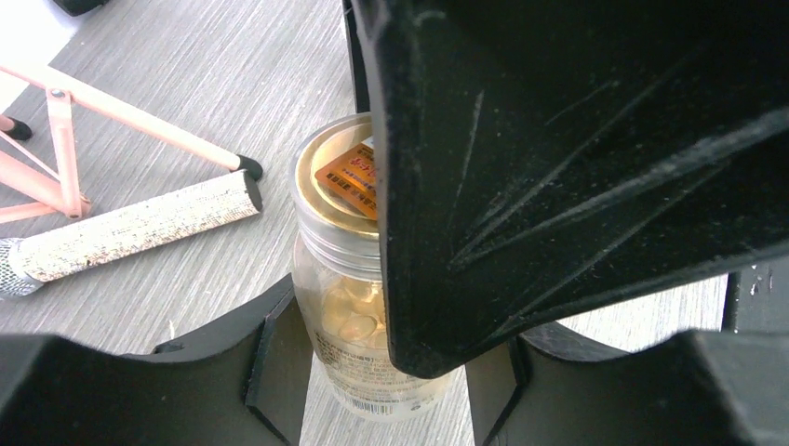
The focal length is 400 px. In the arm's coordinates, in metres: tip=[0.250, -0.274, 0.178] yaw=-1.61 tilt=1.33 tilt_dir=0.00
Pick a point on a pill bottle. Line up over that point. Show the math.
Pill bottle: at (381, 394)
Where the gripper would land: (385, 273)
Gap right in the picture: about 0.003 m
Gap up in the picture: about -0.043 m
Picture right, in the arm's axes = (cos(yaw), sin(yaw)) = (cos(-1.61), sin(-1.61)) = (-0.039, -0.999)
Picture up, in the arm's axes = (-sin(yaw), cos(yaw)) = (0.999, -0.039)
Move = gap right * picture right + gap up * picture up = 0.003 * (-0.039, -0.999) + (-0.043) * (0.999, -0.039) = (-0.043, -0.001) m
Target = tip + move = (0.250, -0.274) + (-0.043, -0.001) = (0.207, -0.275) m
Length of the move = sqrt((-0.043)^2 + (-0.001)^2) = 0.043 m
Lined up before moving (within 0.02 m)? 0.043 >= 0.02, so no
